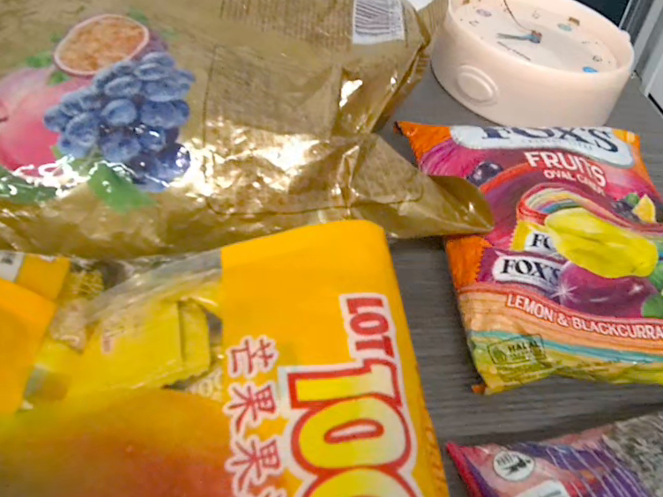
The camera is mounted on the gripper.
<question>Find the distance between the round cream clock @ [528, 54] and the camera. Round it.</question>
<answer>34 centimetres</answer>
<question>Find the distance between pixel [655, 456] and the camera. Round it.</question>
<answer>15 centimetres</answer>
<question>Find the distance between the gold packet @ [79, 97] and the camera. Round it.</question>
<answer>20 centimetres</answer>
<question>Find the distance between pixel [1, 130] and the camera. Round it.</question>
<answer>20 centimetres</answer>
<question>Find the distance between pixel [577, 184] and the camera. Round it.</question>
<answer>24 centimetres</answer>
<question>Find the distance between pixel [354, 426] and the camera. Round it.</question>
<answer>12 centimetres</answer>
